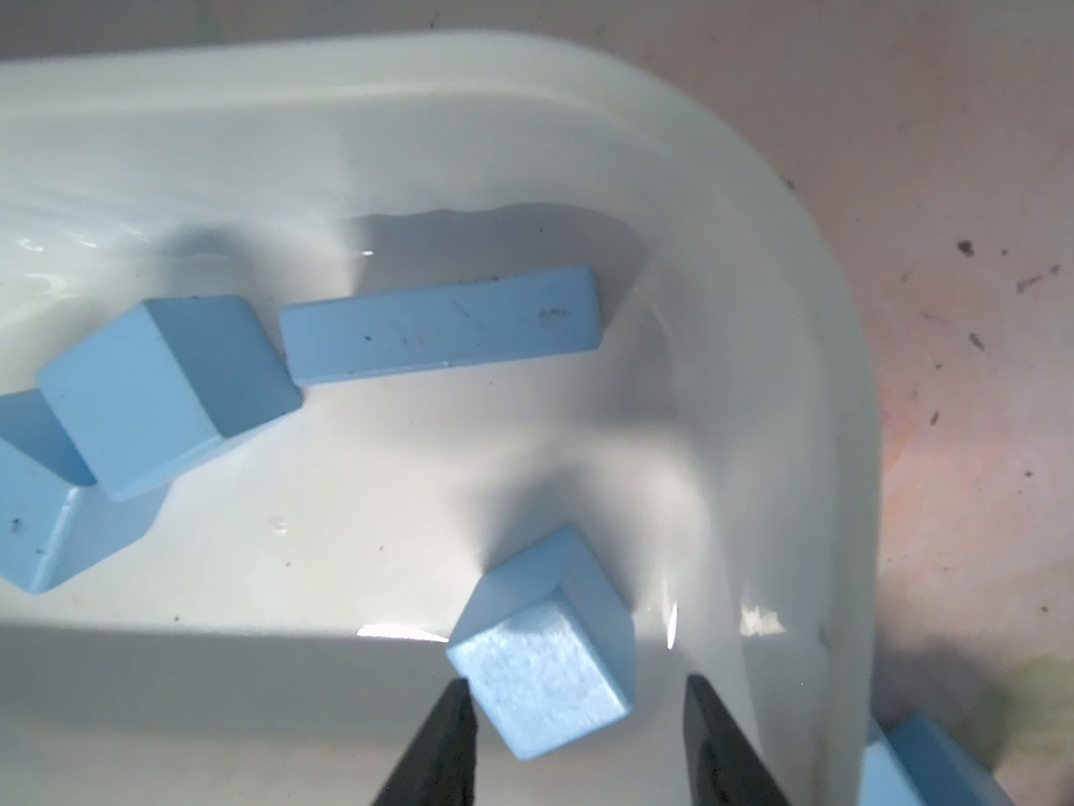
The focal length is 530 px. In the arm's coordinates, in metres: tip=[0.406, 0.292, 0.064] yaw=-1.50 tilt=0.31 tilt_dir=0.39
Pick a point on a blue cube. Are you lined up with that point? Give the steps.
Blue cube: pixel (542, 659)
Where the gripper would land: (577, 647)
Gap right in the picture ≈ -0.007 m
Gap up in the picture ≈ -0.003 m
Picture right, in the arm's axes = (cos(yaw), sin(yaw)) = (cos(-1.50), sin(-1.50)) = (0.071, -0.997)
Picture up, in the arm's axes = (-sin(yaw), cos(yaw)) = (0.997, 0.071)
Move = gap right × picture right + gap up × picture up = -0.007 × (0.071, -0.997) + (-0.003) × (0.997, 0.071) = (-0.003, 0.007) m
Target = tip + move = (0.406, 0.292) + (-0.003, 0.007) = (0.403, 0.299) m
Distance to move = √((-0.003)² + 0.007²) = 0.008 m
Lined up (within 0.02 m)? 0.008 < 0.02, so yes
